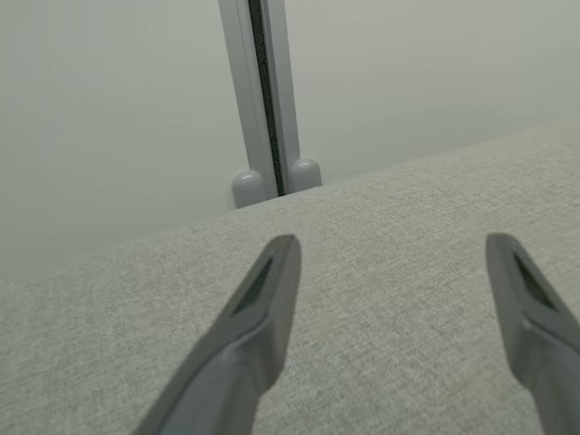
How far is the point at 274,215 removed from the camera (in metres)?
0.265

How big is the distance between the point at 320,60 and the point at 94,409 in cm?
48.7

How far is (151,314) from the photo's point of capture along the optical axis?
20.1 centimetres

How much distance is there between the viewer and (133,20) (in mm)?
493

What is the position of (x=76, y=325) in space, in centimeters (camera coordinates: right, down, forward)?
(-8.2, 4.3, 20.5)

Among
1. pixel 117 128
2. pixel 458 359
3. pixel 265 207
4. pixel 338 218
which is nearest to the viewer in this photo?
pixel 458 359

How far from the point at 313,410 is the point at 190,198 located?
47.7cm

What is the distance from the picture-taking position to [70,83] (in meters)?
0.502

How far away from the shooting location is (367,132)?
2.079 feet

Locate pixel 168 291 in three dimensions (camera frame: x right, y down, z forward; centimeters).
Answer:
(-5.0, 3.2, 21.4)

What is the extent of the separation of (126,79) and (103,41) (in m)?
0.040

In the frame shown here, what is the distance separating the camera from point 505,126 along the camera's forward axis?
70.7 centimetres

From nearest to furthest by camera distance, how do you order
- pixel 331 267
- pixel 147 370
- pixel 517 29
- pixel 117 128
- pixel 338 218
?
pixel 147 370 → pixel 331 267 → pixel 338 218 → pixel 117 128 → pixel 517 29

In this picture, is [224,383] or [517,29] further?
[517,29]

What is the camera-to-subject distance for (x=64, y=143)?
52.4 cm

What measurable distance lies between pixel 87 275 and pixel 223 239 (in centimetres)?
6.2

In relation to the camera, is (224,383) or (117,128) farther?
(117,128)

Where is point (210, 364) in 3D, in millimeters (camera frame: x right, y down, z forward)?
(-12, 22, 74)

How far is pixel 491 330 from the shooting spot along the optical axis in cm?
15.2

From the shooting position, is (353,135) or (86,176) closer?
(86,176)

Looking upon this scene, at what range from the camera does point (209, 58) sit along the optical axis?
0.532 meters

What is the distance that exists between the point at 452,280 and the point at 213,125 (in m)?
0.434

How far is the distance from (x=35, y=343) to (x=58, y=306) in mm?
25
